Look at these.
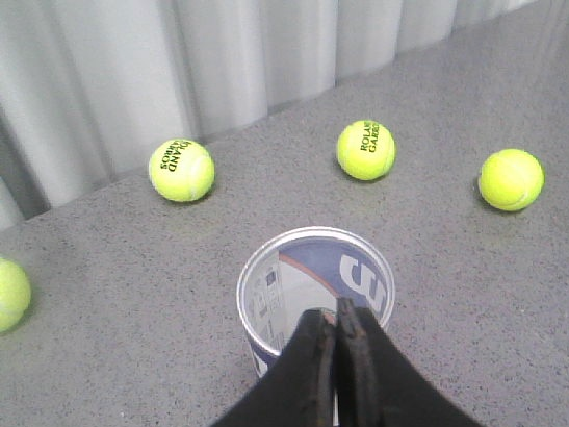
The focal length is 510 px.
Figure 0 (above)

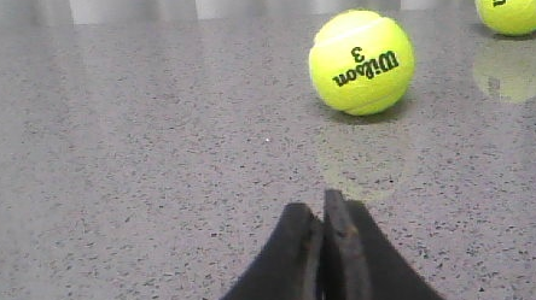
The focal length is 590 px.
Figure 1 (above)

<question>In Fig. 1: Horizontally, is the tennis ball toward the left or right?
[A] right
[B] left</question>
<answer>A</answer>
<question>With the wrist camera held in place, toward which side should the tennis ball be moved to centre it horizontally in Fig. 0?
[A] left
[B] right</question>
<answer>B</answer>
